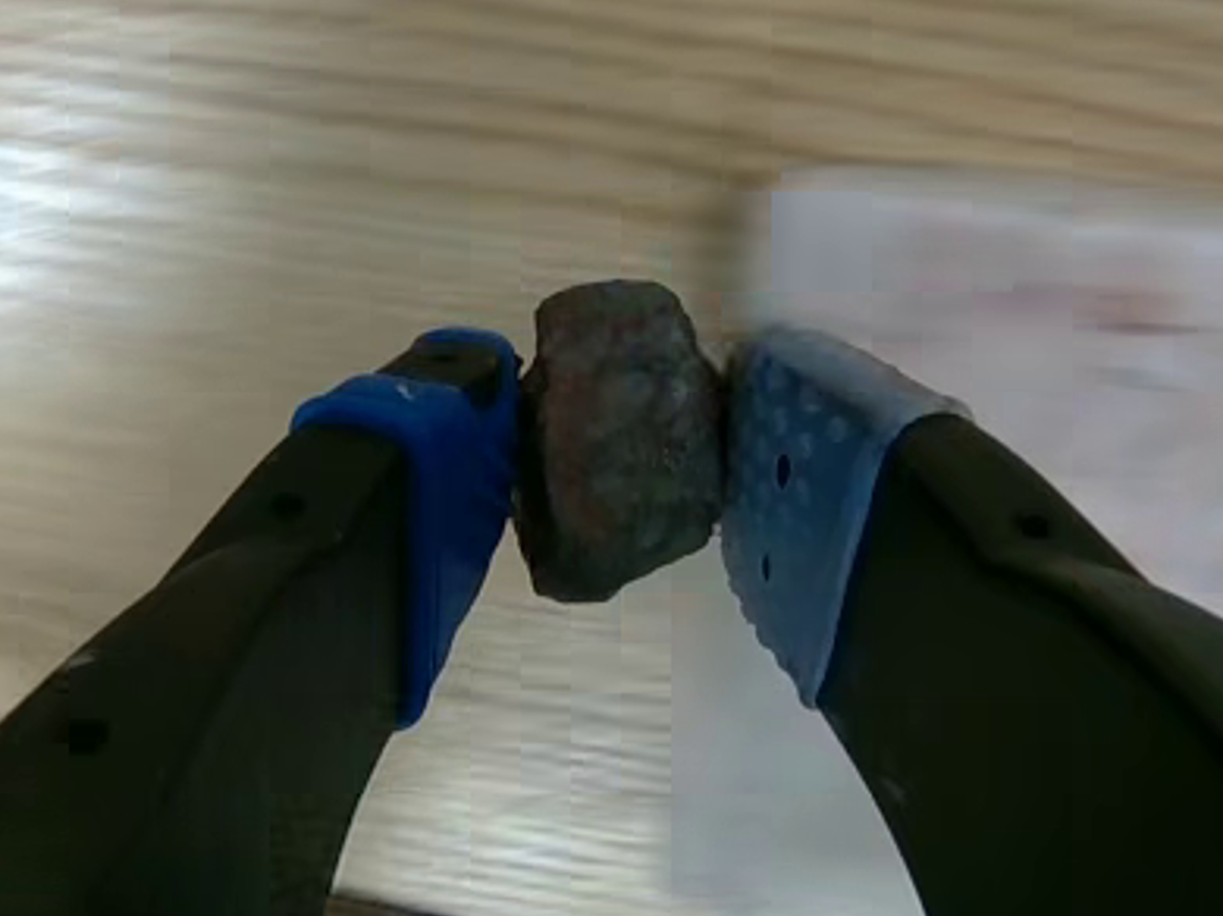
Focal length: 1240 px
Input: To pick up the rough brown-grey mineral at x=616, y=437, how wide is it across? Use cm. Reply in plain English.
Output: The breadth of the rough brown-grey mineral at x=616, y=437 is about 2.1cm.
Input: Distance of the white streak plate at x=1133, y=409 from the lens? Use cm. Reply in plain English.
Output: Looking through the camera, the white streak plate at x=1133, y=409 is about 10.7cm away.
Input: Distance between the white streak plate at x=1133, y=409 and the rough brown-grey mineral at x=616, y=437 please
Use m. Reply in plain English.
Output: The direct distance between the white streak plate at x=1133, y=409 and the rough brown-grey mineral at x=616, y=437 works out to 0.047m.
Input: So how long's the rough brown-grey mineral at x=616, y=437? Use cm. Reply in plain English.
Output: The estimated length of the rough brown-grey mineral at x=616, y=437 is 3.3cm.
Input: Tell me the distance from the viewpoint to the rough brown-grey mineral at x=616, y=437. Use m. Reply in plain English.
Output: The estimated depth of the rough brown-grey mineral at x=616, y=437 from the camera is 0.126m.
